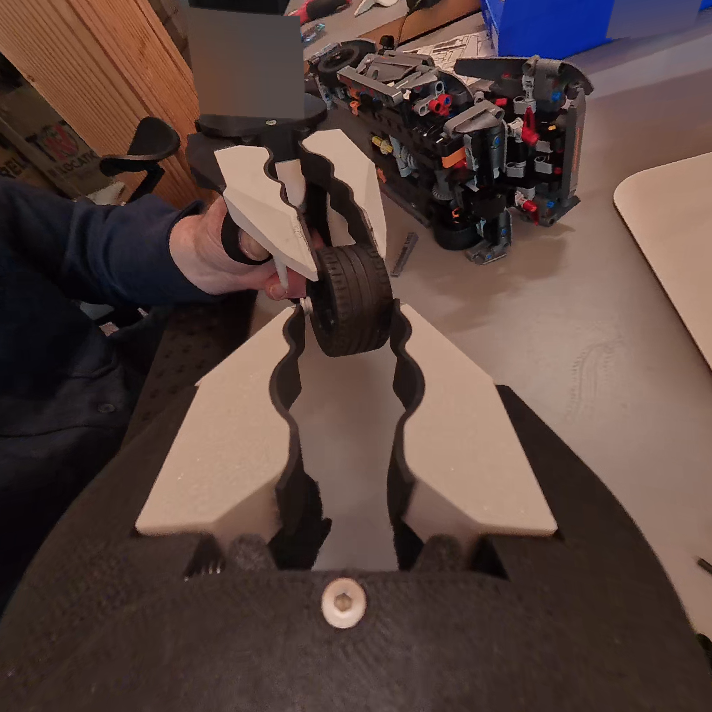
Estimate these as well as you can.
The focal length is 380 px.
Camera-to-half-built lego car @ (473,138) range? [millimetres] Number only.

233

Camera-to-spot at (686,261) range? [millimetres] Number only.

248

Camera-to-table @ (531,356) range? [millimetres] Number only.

255

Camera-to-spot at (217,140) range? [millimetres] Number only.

194

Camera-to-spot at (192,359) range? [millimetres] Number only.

342

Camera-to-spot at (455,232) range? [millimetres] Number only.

307

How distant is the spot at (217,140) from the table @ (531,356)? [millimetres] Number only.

231

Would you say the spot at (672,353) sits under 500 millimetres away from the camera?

Yes

